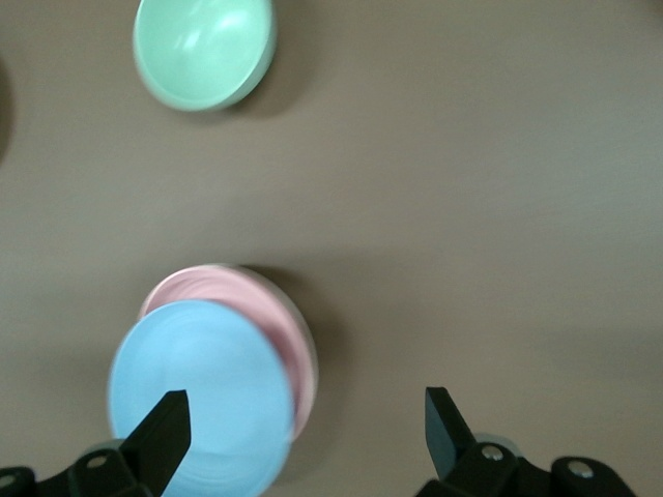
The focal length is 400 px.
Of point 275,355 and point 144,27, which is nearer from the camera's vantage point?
point 275,355

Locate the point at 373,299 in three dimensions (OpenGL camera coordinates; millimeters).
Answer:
(36, -45, -365)

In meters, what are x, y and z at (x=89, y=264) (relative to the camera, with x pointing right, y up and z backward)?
(-0.272, -0.016, -0.442)

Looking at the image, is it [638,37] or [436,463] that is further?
[638,37]

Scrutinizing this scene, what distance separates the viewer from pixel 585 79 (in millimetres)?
310

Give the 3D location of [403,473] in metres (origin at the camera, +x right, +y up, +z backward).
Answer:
(0.063, -0.204, -0.362)

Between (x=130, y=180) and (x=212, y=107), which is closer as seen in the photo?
(x=212, y=107)

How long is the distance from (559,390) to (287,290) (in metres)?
0.250

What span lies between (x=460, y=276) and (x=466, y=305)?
26mm

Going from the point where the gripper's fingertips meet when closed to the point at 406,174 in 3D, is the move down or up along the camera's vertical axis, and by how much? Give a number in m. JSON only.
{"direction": "up", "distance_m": 0.126}

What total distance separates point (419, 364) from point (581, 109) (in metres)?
0.249

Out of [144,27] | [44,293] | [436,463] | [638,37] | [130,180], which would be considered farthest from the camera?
[44,293]

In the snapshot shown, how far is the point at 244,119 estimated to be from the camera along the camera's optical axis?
15.26 inches

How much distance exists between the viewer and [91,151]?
0.435 m

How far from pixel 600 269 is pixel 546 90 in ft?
0.490

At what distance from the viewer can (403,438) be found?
0.363 m

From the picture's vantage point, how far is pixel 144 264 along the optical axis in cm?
42.4

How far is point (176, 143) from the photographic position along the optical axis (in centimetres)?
40.7

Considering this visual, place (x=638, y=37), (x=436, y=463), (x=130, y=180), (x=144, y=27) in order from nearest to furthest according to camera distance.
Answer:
(x=436, y=463) < (x=638, y=37) < (x=144, y=27) < (x=130, y=180)

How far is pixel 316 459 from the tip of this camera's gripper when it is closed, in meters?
0.265

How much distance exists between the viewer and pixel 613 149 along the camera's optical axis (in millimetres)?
309

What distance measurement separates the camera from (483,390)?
34.3 cm

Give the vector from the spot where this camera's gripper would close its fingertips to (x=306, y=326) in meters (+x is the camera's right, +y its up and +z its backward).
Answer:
(-0.015, -0.011, -0.207)

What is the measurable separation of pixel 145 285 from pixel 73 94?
0.740 ft

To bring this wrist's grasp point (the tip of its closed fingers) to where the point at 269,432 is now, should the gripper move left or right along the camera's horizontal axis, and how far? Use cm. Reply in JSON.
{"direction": "left", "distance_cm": 4.2}

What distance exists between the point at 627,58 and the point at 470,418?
0.314 meters

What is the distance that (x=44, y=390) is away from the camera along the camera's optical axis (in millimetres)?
461
